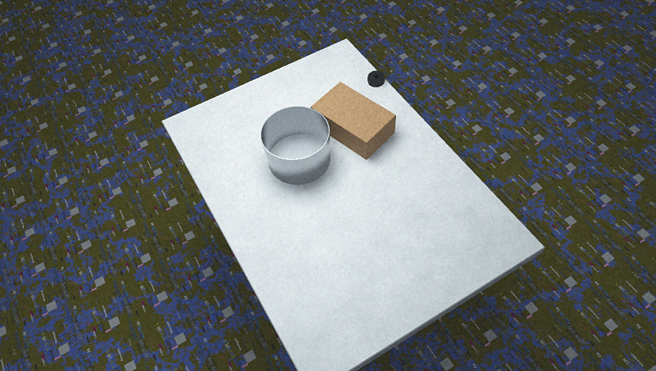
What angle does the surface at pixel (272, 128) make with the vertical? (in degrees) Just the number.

2

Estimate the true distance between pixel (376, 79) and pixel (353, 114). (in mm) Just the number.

176

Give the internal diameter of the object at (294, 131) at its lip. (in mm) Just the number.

148

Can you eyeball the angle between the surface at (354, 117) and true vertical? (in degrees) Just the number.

90

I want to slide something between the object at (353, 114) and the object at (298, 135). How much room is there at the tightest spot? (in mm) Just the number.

22

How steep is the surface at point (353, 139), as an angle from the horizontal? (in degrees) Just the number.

89

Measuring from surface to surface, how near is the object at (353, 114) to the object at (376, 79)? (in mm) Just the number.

83

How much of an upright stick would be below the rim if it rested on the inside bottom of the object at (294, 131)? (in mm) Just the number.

93

